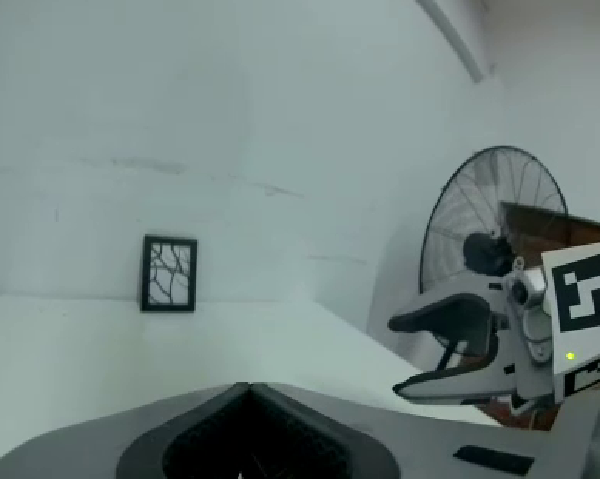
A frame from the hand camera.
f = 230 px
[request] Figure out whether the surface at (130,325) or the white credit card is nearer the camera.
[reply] I can't find the white credit card in this picture.
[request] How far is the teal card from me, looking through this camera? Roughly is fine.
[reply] The camera can't see the teal card from here.
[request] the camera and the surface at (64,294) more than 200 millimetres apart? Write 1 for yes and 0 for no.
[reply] 1
